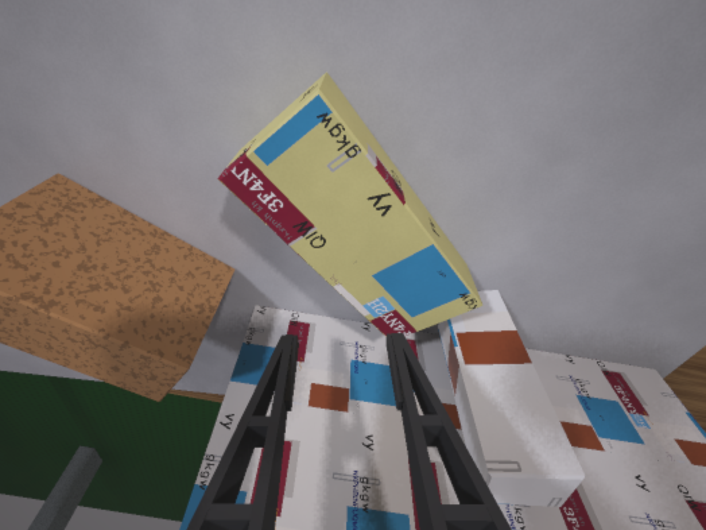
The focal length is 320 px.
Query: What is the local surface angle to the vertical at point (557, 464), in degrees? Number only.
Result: 0
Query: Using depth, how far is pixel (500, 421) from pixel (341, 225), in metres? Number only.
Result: 0.087
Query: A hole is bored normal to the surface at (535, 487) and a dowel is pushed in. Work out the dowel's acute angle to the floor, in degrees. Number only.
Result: 90
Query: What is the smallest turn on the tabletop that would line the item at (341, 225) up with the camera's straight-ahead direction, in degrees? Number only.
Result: 38
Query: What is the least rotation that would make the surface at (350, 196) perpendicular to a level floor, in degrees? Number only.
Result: 90
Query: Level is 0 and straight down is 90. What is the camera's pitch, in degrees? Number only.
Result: 49
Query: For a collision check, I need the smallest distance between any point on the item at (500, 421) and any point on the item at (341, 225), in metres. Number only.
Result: 0.010
